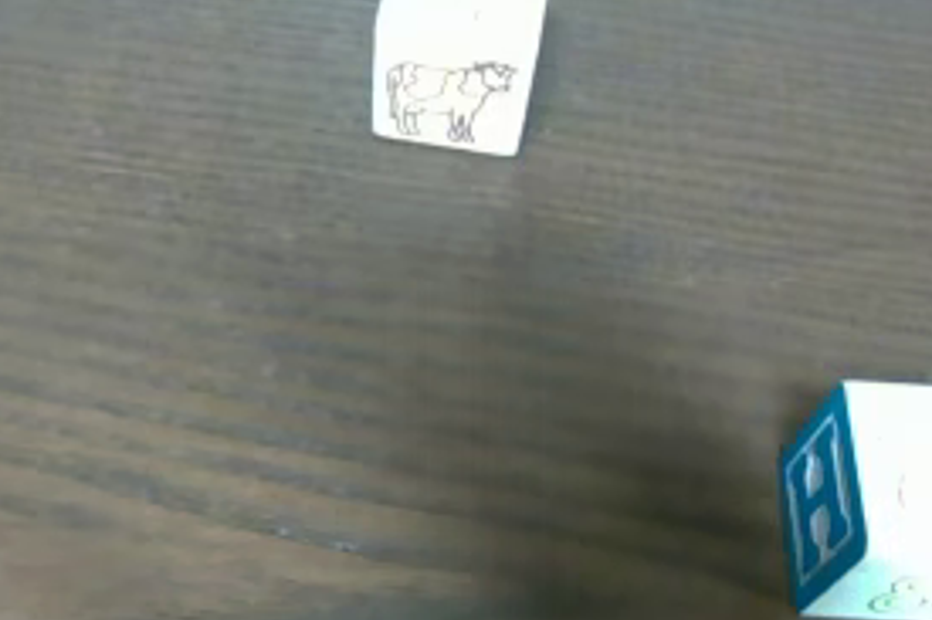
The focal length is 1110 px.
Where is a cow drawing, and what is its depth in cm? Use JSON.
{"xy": [425, 89], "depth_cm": 21.0}
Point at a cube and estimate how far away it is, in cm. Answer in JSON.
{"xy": [916, 472], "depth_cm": 16.3}
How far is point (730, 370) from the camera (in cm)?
20.5
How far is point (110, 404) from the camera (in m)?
0.20
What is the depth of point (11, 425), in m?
0.20
